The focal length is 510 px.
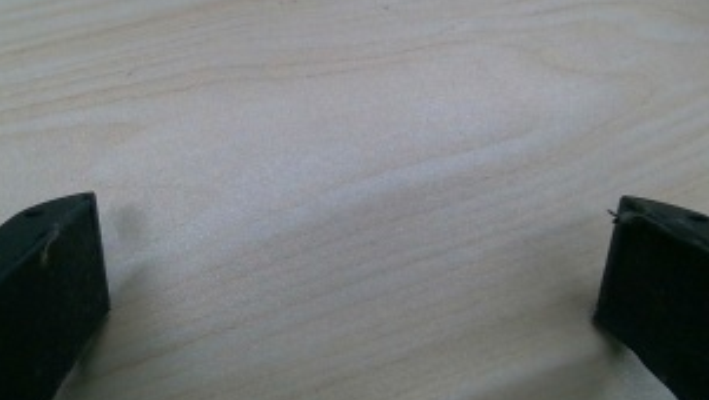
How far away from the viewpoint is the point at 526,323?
137 millimetres

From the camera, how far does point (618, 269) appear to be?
104mm

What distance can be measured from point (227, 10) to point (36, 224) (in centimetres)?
10.3

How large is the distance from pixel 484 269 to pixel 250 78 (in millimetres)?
86

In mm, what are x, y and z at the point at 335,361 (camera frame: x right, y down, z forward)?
(-5, 40, 128)

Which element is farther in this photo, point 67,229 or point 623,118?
point 623,118

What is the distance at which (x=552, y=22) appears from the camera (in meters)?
0.17

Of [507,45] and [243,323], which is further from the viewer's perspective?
[507,45]

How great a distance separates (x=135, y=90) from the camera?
0.14 m

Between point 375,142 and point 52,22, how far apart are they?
0.11 metres

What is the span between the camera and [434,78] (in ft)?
0.52

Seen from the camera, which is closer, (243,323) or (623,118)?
(243,323)

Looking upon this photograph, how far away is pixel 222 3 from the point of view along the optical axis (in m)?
0.16

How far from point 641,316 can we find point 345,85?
0.315 feet

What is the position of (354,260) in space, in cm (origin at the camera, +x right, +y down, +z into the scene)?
(0.0, 1.6, 13.7)

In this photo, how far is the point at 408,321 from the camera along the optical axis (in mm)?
133

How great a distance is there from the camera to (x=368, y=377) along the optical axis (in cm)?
12.7
